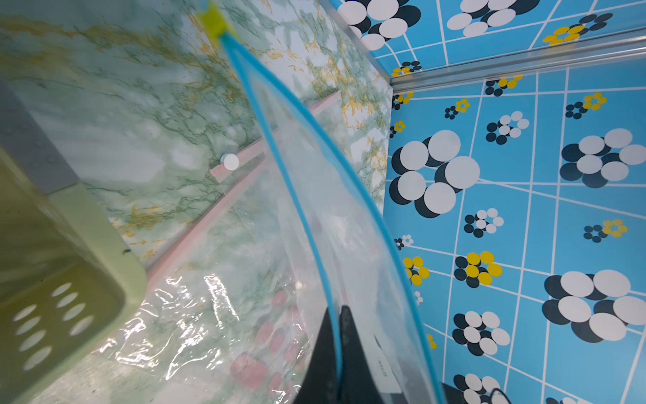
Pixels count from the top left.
The z-distance from the camera to the white slider at (229, 161) is twenty-four centimetres.
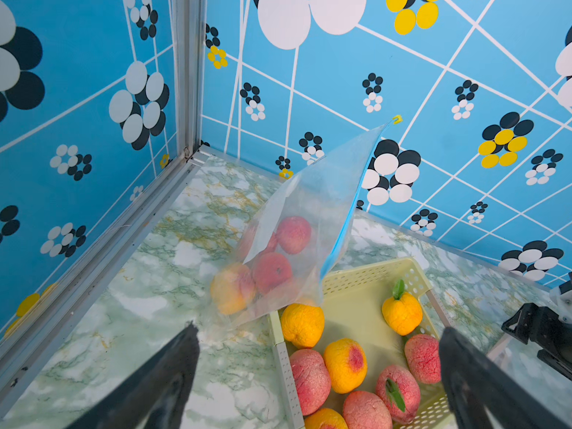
The z-distance from the camera to the spot at (80, 294) is thirty-eight centimetres.
